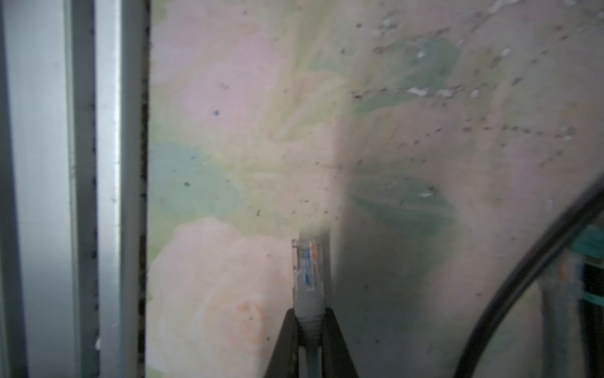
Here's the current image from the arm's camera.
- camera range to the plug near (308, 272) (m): 0.09
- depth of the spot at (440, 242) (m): 0.10
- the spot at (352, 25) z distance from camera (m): 0.08
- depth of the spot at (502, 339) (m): 0.11
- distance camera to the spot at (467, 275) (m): 0.11
